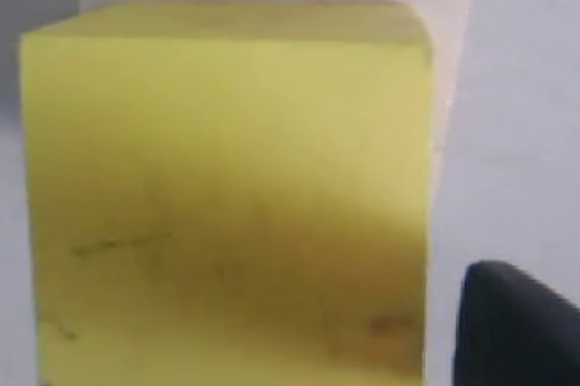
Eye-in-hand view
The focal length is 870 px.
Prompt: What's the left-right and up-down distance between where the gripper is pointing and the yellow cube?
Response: Correction is 0.3 in right and 0.8 in up.

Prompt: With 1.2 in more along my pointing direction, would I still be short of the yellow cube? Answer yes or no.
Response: No

